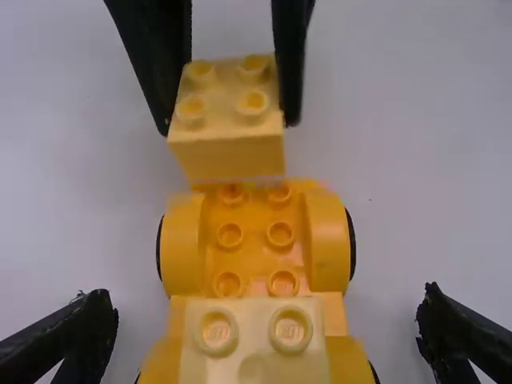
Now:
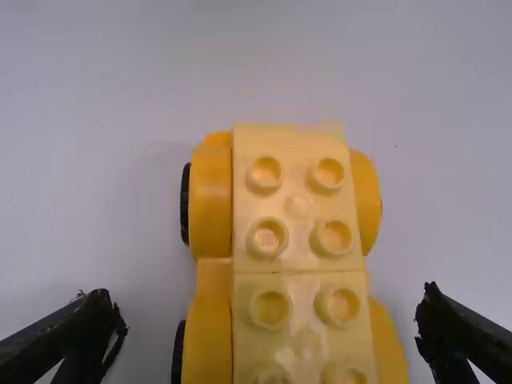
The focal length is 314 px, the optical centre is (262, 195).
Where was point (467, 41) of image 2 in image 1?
[447, 100]
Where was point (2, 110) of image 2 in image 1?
[22, 186]
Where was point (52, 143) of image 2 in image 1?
[55, 211]
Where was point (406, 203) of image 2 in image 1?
[390, 257]
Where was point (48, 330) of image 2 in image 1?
on the gripper
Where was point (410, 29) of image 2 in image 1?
[388, 95]
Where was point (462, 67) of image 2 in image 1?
[444, 123]
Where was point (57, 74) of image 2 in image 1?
[70, 155]
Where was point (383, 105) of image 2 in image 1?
[363, 162]
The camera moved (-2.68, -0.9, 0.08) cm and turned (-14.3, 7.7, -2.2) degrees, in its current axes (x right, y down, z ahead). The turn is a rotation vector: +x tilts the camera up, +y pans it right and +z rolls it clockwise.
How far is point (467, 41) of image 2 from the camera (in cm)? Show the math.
Same point in image 1: (447, 100)
Lens distortion: small
Corrected for the turn = (447, 100) rotated by (14.3, -7.7, 2.2) degrees = (415, 23)
Shift in x = 415 - 467 = -52 px
Pixels from centre = 415 - 262 = 153 px
Depth = (focal length × move right - pixels from centre × move ahead) / shift = (314 × (-2.68) - 153 × 0.08) / (-52) = (-841.52 - 12.24) / (-52) = -853.76 / (-52) = 16.4 cm
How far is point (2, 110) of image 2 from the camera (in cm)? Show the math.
Same point in image 1: (22, 186)
Lens distortion: small
Corrected for the turn = (22, 186) rotated by (14.3, -7.7, 2.2) degrees = (-65, 87)
Shift in x = -65 - 2 = -67 px
Pixels from centre = -65 - 262 = -327 px
Depth = (focal length × move right - pixels from centre × move ahead) / shift = (314 × (-2.68) - (-327) × 0.08) / (-67) = (-841.52 - (-26.16)) / (-67) = -815.36 / (-67) = 12.2 cm
